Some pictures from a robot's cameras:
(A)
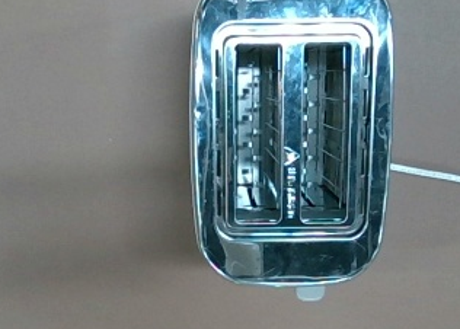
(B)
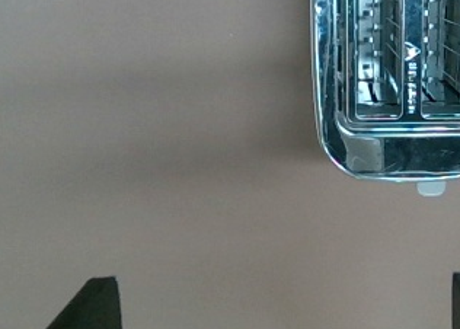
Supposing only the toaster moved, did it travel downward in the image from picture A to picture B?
no

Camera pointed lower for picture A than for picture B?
no

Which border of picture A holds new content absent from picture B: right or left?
right

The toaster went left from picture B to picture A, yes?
yes

